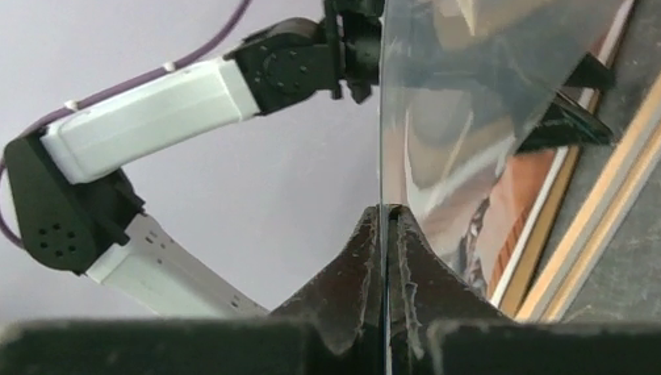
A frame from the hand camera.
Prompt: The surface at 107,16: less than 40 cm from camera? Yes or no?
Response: No.

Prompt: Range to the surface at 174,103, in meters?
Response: 0.475 m.

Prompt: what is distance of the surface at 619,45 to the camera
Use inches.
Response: 17.9 in.

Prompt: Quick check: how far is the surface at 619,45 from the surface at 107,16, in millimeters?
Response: 723 mm.

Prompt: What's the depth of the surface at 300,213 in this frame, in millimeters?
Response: 931 mm.

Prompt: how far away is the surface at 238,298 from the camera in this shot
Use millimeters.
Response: 600 mm.

